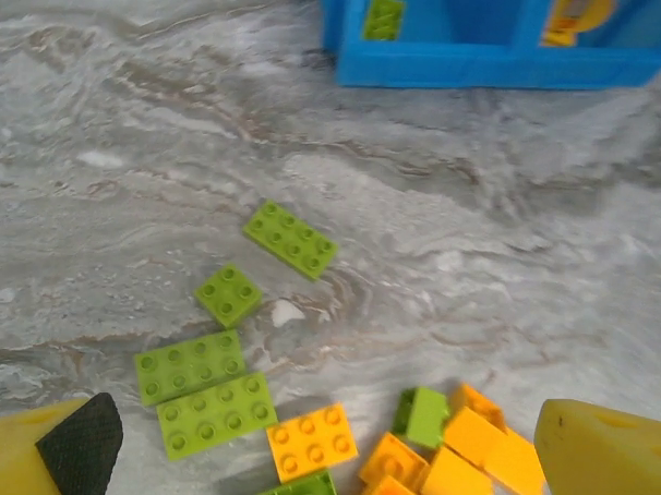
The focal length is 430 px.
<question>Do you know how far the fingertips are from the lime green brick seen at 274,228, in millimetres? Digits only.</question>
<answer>225</answer>
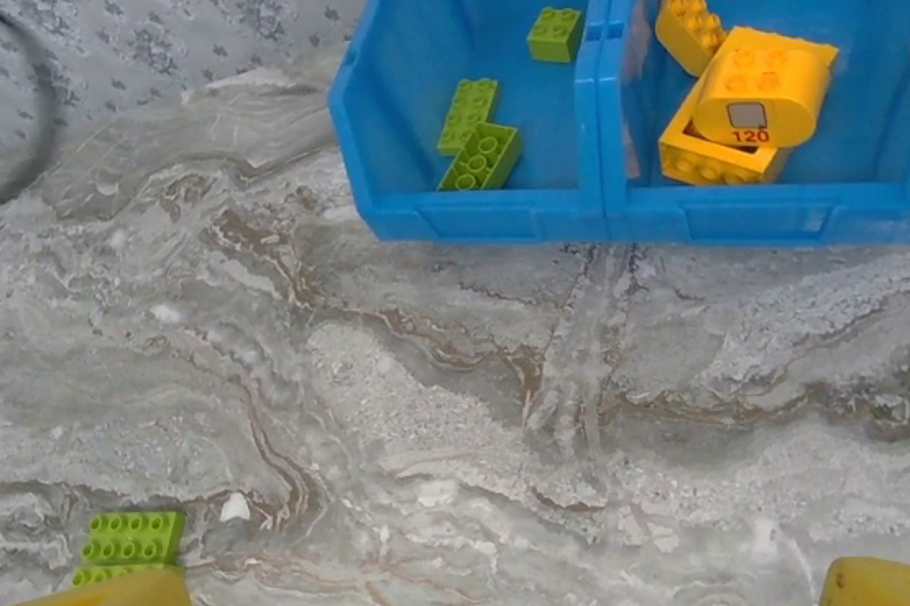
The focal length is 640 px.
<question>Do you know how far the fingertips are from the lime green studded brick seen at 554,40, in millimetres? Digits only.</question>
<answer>449</answer>
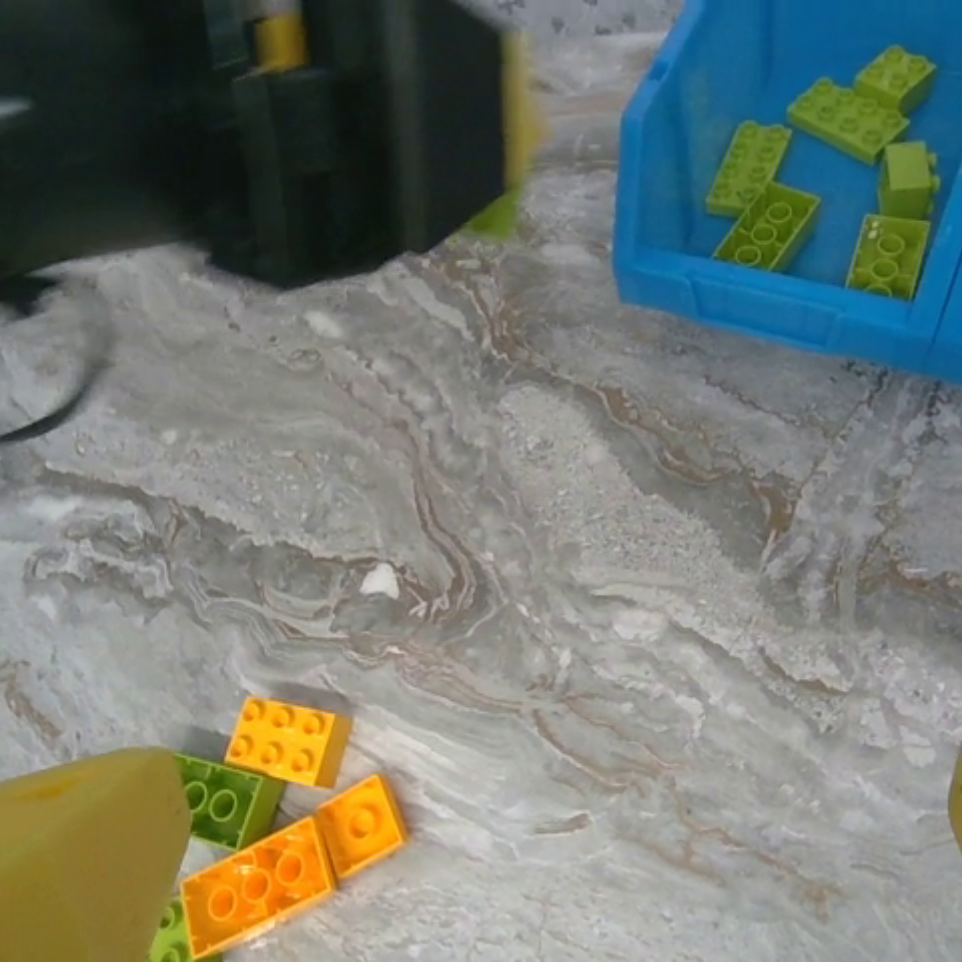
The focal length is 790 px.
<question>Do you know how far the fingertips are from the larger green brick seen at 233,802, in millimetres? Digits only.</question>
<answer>318</answer>
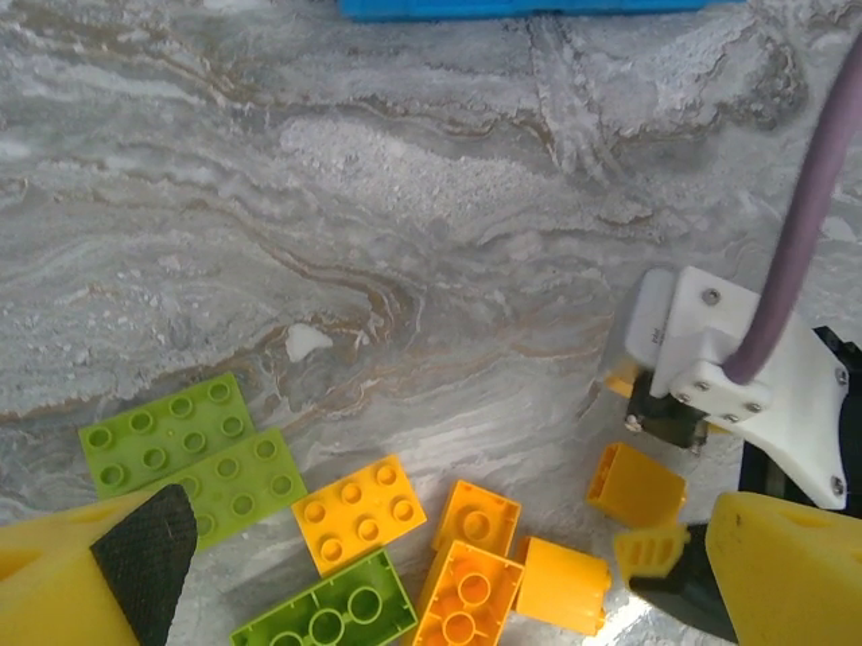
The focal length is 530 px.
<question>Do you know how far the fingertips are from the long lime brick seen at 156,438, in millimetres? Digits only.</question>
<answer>173</answer>
